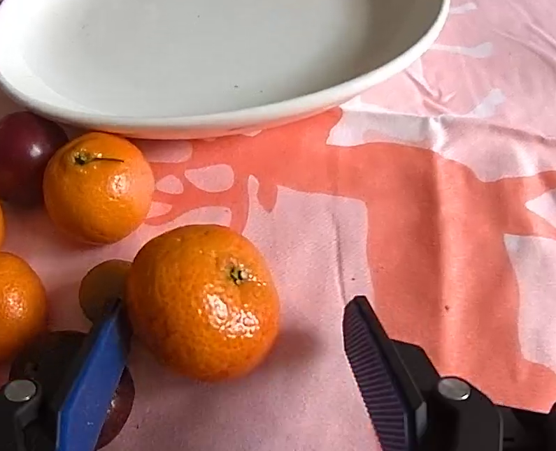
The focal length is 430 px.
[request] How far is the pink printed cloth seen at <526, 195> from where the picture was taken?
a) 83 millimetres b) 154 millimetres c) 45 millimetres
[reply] b)
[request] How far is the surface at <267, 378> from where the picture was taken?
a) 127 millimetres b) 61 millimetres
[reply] a)
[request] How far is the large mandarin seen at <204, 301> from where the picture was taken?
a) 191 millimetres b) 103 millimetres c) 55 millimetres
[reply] b)
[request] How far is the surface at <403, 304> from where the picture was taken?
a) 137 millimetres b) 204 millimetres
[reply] a)
